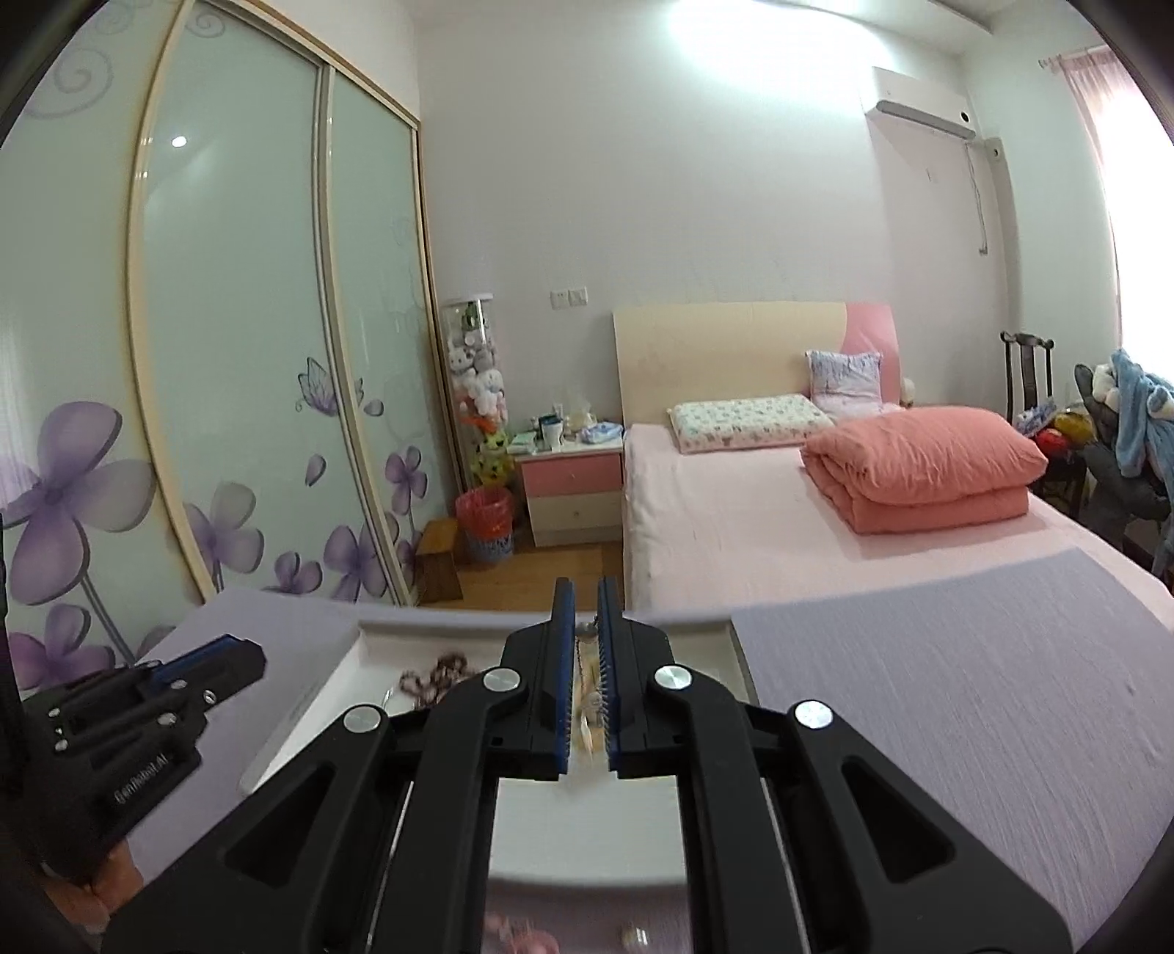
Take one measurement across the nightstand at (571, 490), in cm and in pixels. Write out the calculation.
True span ~ 46.5 cm
Edge pixels: (567, 442), (576, 543)
Span in pixels = sqrt((576 - 567)**2 + (543 - 442)**2) = 101 px
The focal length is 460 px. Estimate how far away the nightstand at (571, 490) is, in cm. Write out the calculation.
Distance = focal length * true span / span in pixels = 460 * 46.5 / 101 = 211.8 cm
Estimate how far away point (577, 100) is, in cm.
171.7
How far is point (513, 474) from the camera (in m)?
2.14
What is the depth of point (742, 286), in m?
1.98
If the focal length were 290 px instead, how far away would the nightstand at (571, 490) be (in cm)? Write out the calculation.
Distance = focal length * true span / span in pixels = 290 * 46.5 / 101 = 133.5 cm
